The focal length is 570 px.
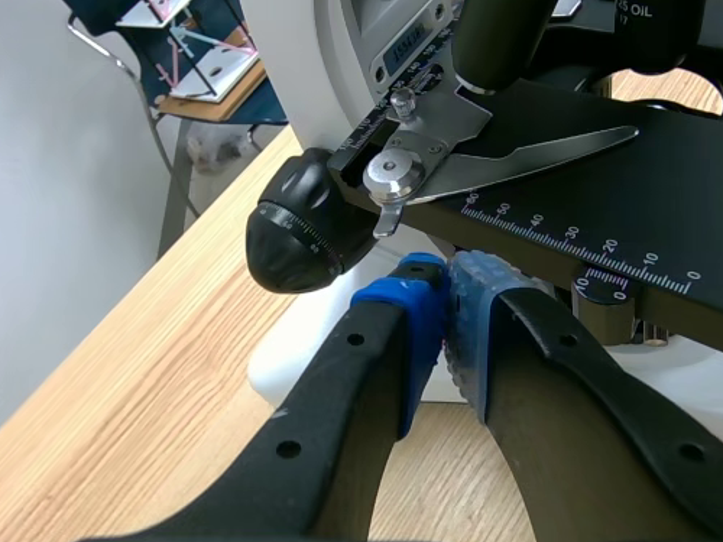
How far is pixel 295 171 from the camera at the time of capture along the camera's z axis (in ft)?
0.79

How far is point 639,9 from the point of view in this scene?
138 millimetres

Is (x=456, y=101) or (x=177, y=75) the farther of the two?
(x=177, y=75)

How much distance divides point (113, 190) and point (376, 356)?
1.51m

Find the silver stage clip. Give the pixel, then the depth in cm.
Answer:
(537, 158), 15.3 cm

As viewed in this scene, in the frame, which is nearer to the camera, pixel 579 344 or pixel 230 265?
pixel 579 344

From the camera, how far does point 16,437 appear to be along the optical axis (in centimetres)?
42.1

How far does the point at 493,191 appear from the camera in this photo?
0.15m

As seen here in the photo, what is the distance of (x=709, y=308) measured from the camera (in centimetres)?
11.8

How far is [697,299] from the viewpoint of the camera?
0.12m

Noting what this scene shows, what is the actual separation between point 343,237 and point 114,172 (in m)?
1.38

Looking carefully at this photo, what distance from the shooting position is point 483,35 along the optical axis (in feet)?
0.46

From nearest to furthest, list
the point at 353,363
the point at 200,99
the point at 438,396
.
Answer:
the point at 353,363
the point at 438,396
the point at 200,99

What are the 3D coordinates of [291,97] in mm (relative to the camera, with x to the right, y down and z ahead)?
(-27, -67, 221)

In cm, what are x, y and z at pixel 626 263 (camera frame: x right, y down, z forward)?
(6.2, -0.2, 12.9)

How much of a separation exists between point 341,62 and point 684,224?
0.12 meters

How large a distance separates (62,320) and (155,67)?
592 mm

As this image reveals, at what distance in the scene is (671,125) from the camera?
5.71 inches
